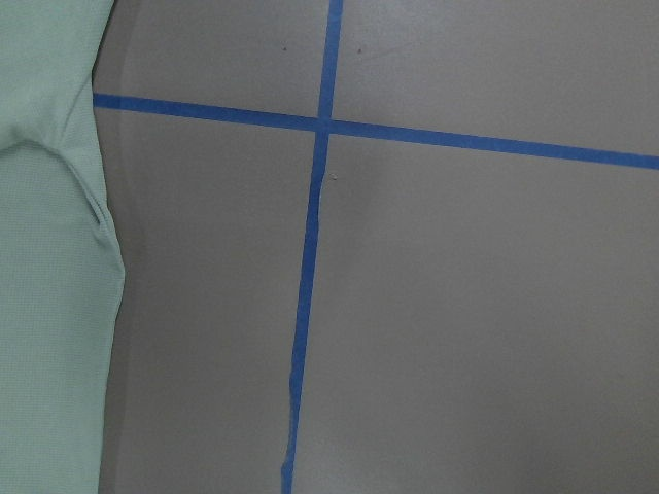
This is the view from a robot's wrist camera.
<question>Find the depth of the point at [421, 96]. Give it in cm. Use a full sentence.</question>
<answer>The range from the camera to the point at [421, 96] is 35.3 cm.</answer>
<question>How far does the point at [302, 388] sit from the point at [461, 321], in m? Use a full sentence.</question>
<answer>In the real scene, the point at [461, 321] and the point at [302, 388] are separated by 0.130 m, point to point.</answer>
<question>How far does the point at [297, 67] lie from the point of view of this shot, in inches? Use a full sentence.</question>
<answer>The camera is separated from the point at [297, 67] by 13.7 in.</answer>
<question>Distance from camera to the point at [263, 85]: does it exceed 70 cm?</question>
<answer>no</answer>
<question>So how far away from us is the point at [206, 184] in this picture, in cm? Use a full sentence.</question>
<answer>The camera is separated from the point at [206, 184] by 34.5 cm.</answer>
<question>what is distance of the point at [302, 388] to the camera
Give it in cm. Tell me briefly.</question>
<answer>The point at [302, 388] is at a depth of 35.3 cm.</answer>
